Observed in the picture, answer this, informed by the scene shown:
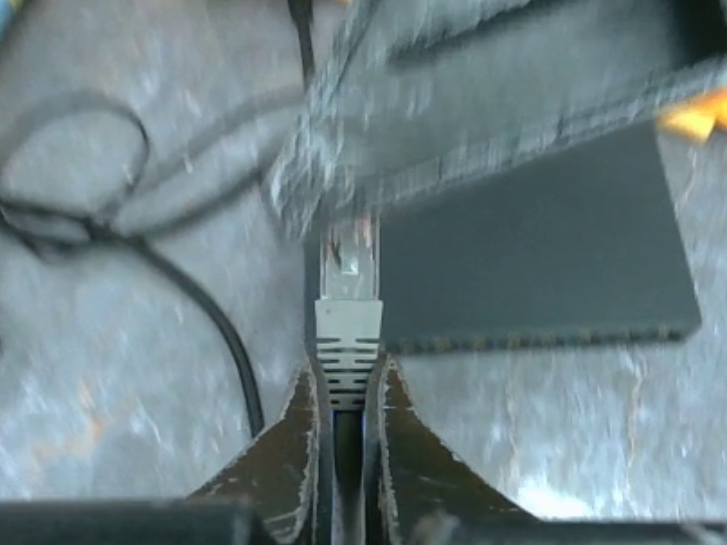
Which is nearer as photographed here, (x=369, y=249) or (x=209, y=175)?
(x=369, y=249)

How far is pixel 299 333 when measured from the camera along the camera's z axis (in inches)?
12.27

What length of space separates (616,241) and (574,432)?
8.1 centimetres

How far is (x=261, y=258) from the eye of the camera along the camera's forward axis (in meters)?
0.330

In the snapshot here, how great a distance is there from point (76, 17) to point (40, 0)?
0.029m

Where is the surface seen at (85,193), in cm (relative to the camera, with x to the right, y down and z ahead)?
(-13.9, -4.0, 35.4)

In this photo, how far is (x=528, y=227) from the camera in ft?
0.985

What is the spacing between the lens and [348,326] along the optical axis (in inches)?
5.34

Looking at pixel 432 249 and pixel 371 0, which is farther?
pixel 432 249

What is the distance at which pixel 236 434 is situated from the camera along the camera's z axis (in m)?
0.294

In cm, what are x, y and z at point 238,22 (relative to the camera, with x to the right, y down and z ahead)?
(-7.0, -14.0, 39.9)

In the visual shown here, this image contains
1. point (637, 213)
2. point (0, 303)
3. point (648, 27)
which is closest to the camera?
point (648, 27)

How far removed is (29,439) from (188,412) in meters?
0.069

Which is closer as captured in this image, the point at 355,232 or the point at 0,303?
the point at 355,232

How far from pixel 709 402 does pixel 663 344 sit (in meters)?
0.029

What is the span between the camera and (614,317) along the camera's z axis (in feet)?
0.917

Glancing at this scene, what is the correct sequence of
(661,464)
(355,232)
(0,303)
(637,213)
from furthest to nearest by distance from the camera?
(0,303) → (637,213) → (661,464) → (355,232)

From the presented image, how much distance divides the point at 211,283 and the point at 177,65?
13.6 cm

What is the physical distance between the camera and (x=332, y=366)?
0.445 ft

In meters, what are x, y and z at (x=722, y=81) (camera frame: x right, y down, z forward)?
(0.049, -0.026, 0.095)

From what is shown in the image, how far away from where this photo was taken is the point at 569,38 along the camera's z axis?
10.3 centimetres

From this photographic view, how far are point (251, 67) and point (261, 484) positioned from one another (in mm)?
332

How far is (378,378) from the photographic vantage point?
130mm
